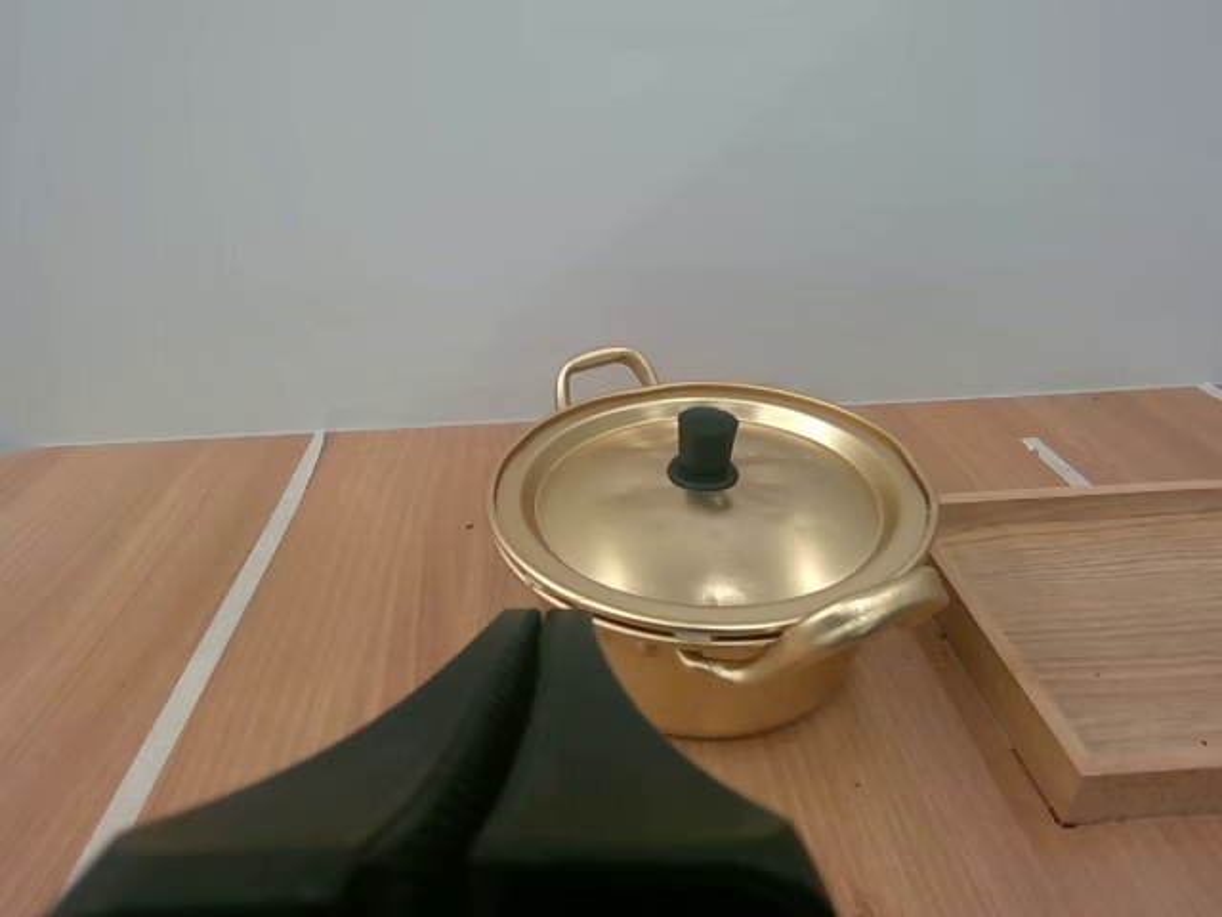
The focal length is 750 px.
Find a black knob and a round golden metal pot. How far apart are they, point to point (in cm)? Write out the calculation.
Black knob: pixel (705, 447), depth: about 27.4 cm
Round golden metal pot: pixel (736, 700), depth: about 25.1 cm
Offset across the image: about 8.6 cm
Depth offset = 27.4 - 25.1 = 2.3 cm
Straight-line distance = sqrt(offset across the image^2 + depth offset^2) = sqrt(8.6^2 + 2.3^2) = 8.9 cm
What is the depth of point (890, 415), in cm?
49.5
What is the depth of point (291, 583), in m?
0.35
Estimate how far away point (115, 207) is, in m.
0.41
